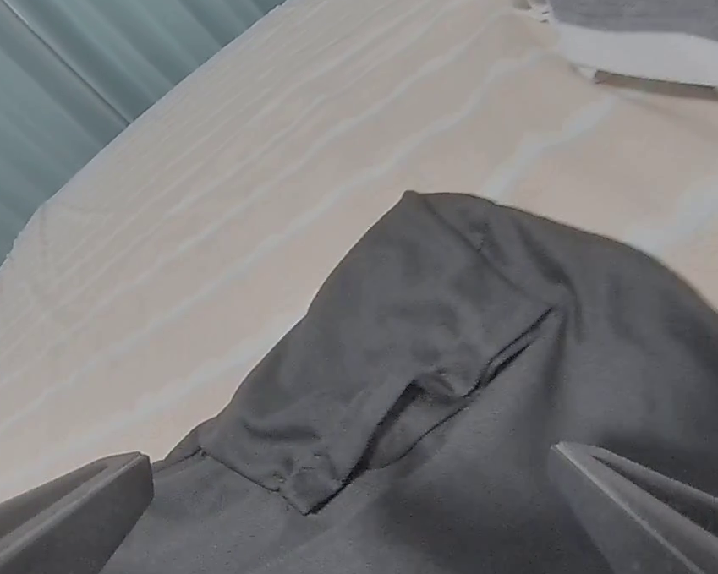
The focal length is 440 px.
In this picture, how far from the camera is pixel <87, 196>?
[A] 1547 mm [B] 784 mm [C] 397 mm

[B]

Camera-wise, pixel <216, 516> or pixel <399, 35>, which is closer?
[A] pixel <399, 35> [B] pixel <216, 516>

[B]

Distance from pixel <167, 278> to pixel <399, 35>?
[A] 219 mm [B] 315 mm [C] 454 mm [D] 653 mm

[B]

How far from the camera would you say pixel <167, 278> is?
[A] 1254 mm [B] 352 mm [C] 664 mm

[B]

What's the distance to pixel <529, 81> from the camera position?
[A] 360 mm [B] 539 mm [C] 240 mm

[C]

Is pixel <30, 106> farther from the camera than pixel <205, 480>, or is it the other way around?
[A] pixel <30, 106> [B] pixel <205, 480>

[A]

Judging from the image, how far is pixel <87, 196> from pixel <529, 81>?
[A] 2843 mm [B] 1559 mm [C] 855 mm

[C]

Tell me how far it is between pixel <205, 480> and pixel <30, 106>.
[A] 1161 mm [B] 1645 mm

[B]

